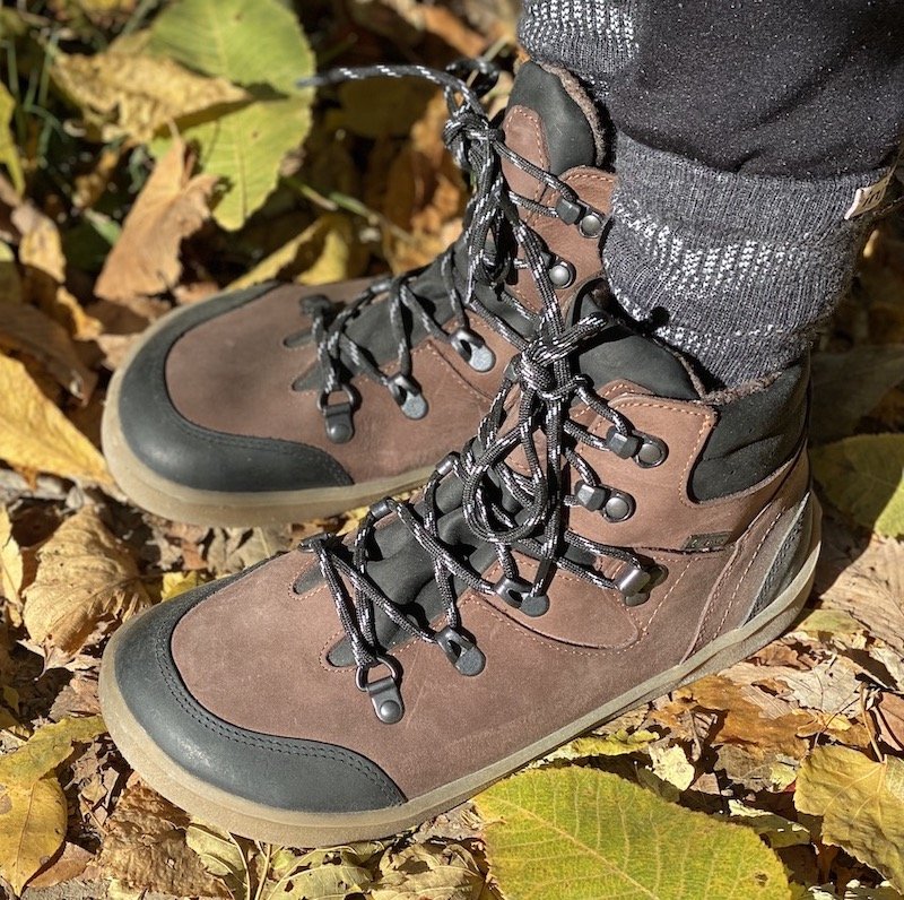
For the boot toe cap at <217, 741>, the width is 0.122 meters.
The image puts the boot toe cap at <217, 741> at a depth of 0.627 meters.
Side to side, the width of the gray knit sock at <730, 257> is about 0.089 meters.
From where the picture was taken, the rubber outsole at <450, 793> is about 0.646 meters away.
